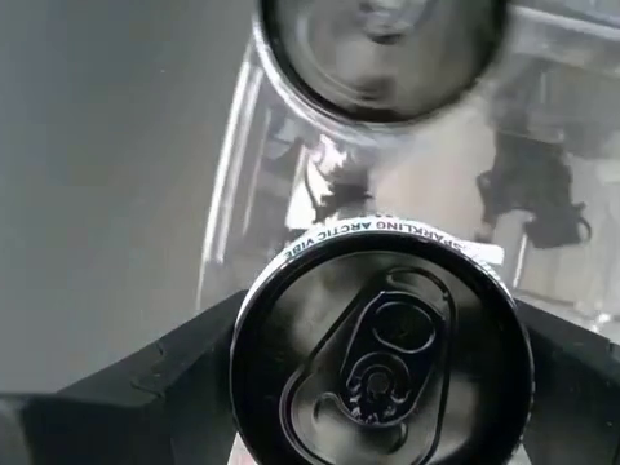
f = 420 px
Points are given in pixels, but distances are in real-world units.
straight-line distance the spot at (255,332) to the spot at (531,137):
215 millimetres
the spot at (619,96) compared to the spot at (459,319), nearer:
The spot at (459,319)
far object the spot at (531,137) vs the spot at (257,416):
The spot at (531,137)
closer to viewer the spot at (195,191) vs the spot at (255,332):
The spot at (255,332)
